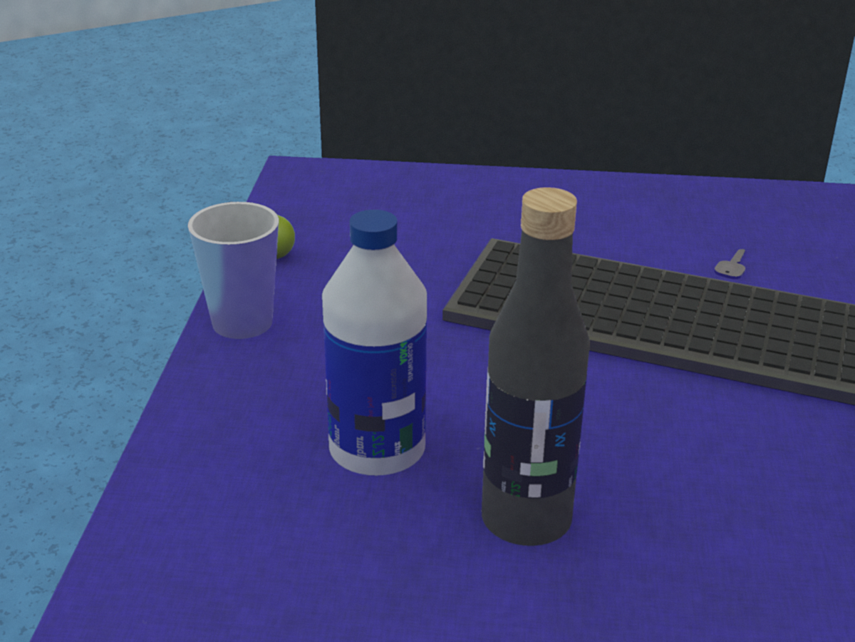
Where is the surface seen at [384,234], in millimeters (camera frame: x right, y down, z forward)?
(-27, -54, 730)

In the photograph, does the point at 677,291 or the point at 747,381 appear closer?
the point at 747,381

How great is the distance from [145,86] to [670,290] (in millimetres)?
2410

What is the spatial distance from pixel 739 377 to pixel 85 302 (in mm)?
1576

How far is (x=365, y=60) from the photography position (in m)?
1.55

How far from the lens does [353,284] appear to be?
2.437 ft

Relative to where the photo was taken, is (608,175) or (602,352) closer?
(602,352)

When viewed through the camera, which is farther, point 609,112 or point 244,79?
point 244,79

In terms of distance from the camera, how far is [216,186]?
103.21 inches

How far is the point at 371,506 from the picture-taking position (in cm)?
78.1

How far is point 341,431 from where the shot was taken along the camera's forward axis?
0.80 m

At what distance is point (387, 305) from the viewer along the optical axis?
29.19 inches

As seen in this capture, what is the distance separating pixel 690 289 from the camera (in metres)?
0.99

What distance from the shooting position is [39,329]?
6.978 feet

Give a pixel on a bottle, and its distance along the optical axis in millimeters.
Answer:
[536,383], 682 millimeters

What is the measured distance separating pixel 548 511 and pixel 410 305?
0.512 ft

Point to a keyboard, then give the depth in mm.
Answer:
(686, 322), 947 mm

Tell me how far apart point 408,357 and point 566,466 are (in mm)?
125

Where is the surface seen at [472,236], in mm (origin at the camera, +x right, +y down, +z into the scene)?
(42, -79, 1097)
